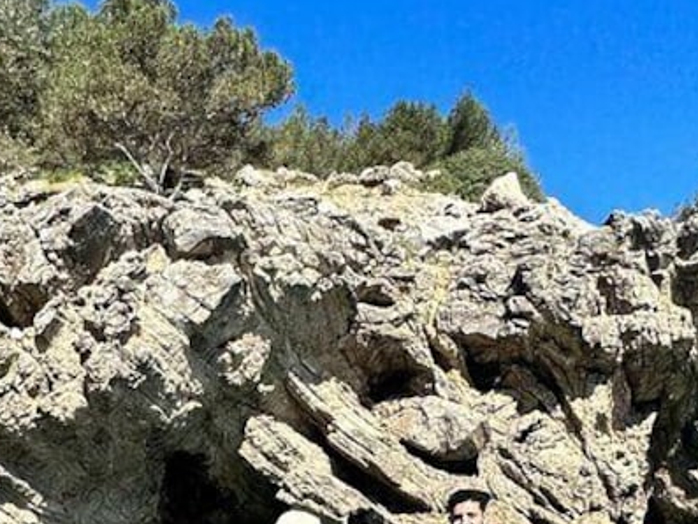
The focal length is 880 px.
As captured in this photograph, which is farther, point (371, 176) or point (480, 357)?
point (371, 176)

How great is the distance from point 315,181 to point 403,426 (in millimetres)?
15951

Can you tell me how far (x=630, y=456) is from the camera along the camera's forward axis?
22605 mm

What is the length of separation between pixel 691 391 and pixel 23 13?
23.0 metres

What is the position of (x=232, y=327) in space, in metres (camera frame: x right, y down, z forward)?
(-2.32, 1.31, 17.34)

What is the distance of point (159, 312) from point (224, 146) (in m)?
14.2

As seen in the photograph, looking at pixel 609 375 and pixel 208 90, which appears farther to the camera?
pixel 208 90

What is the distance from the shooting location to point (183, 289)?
16.5m

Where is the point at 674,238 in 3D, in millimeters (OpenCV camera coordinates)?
(8448, -536, 24950)

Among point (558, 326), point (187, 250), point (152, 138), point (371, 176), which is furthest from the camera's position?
point (371, 176)

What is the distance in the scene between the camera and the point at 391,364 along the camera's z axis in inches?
815

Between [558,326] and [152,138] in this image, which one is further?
[152,138]

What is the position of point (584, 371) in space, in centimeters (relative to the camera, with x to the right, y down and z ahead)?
(565, 273, 2232)

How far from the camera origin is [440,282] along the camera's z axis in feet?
74.7

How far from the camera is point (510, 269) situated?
22.3 meters

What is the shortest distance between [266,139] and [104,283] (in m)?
17.4

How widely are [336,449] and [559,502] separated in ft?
17.9

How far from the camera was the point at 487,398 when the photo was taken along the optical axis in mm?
21949

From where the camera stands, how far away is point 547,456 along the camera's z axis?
21.2 metres

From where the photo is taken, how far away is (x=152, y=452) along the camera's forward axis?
1714 centimetres

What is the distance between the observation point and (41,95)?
1007 inches

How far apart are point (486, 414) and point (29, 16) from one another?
19.4 metres

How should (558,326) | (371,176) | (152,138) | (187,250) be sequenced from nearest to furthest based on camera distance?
1. (187,250)
2. (558,326)
3. (152,138)
4. (371,176)
